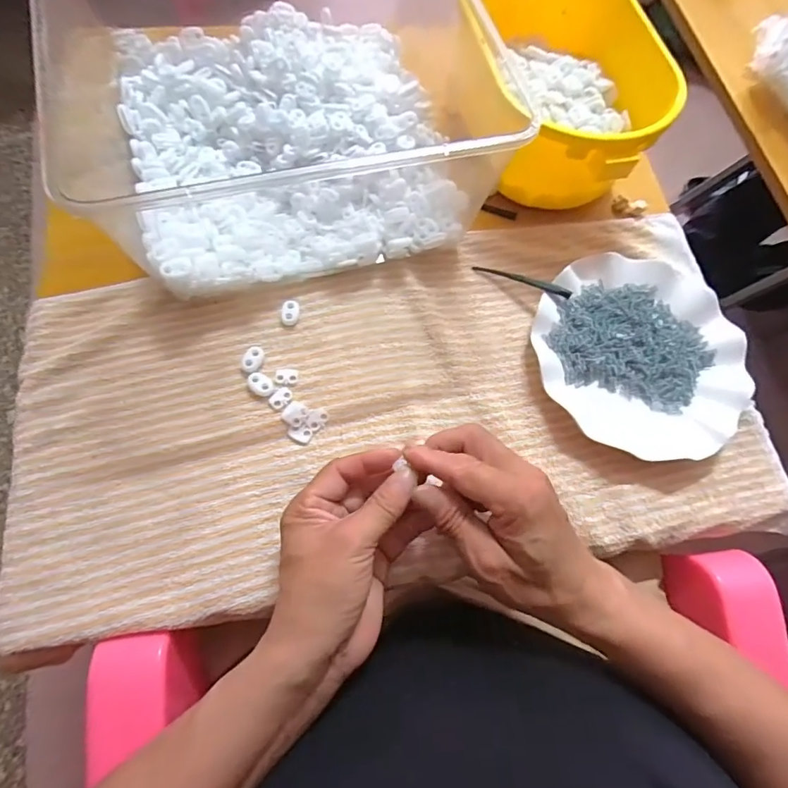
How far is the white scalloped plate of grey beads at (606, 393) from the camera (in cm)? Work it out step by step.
Endpoints: (531, 343), (746, 343)
True size ≈ 18.5 cm
Size in the image = 746 − 531 = 215 px
Focal length ≈ 460 px
Depth = focal length × true size ÷ size in the image = 460 × 18.5 ÷ 215 = 39.6 cm
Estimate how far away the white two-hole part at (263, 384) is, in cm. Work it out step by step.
Endpoints: (247, 385), (274, 385)
True size ≈ 2.2 cm
Size in the image = 274 − 247 = 27 px
Depth = focal length × true size ÷ size in the image = 460 × 2.2 ÷ 27 = 37.5 cm
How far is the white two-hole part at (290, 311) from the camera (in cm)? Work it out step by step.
Endpoints: (290, 299), (290, 326)
True size ≈ 2.3 cm
Size in the image = 326 − 299 = 27 px
Depth = focal length × true size ÷ size in the image = 460 × 2.3 ÷ 27 = 39.2 cm
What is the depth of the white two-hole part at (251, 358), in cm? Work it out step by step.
Endpoints: (253, 346), (253, 372)
True size ≈ 2.2 cm
Size in the image = 372 − 346 = 26 px
Depth = focal length × true size ÷ size in the image = 460 × 2.2 ÷ 26 = 38.9 cm
